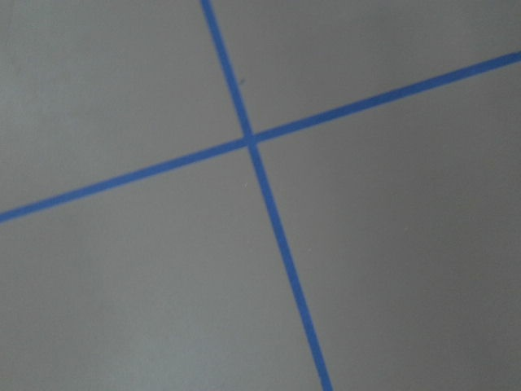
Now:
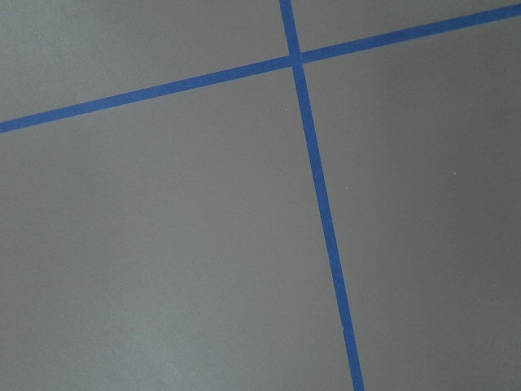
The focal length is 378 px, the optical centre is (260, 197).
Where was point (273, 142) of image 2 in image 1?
[237, 214]
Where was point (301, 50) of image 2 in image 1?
[254, 132]
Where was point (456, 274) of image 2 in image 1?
[417, 320]
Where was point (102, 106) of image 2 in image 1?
[81, 195]
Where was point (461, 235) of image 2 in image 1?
[417, 284]
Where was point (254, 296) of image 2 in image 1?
[235, 356]
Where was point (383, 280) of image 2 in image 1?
[351, 331]
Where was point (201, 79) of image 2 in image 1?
[168, 164]
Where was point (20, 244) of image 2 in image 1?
[18, 326]
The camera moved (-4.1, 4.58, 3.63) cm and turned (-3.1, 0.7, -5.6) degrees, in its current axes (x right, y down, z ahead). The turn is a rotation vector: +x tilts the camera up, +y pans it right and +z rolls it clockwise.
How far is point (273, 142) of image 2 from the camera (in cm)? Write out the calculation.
Match in image 1: (237, 214)
Lens distortion: small
With the camera's turn undone = (237, 214) rotated by (3.1, -0.7, 5.6) degrees = (232, 191)
Disparity in y = 191 - 142 = 49 px
Pixels from centre = 191 - 197 = -6 px
Depth = (focal length · move down - pixels from centre · move ahead) / disparity = (378 · 4.58 - (-6) · 3.63) / 49 = (1731.24 - (-21.78)) / 49 = 1753.02 / 49 = 35.8 cm
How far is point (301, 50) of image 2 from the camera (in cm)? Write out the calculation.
Match in image 1: (254, 132)
Lens distortion: small
With the camera's turn undone = (254, 132) rotated by (3.1, -0.7, 5.6) degrees = (257, 110)
Disparity in y = 110 - 50 = 60 px
Pixels from centre = 110 - 197 = -87 px
Depth = (focal length · move down - pixels from centre · move ahead) / disparity = (378 · 4.58 - (-87) · 3.63) / 60 = (1731.24 - (-315.81)) / 60 = 2047.05 / 60 = 34.1 cm
